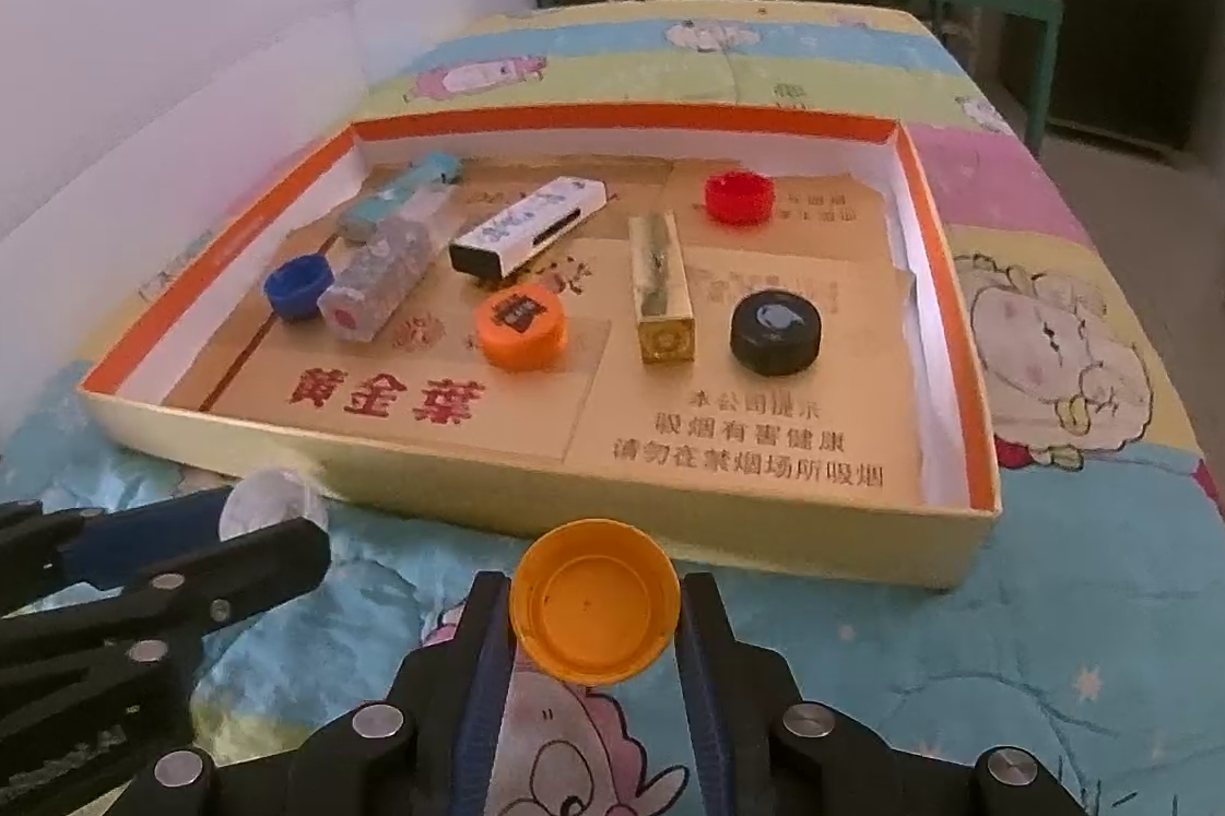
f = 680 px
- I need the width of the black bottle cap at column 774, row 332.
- approx. 29 mm
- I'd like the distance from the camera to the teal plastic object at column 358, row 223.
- approx. 286 mm
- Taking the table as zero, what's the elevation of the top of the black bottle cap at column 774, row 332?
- approx. 16 mm
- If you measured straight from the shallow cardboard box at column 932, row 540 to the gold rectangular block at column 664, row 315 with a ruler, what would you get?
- approx. 106 mm
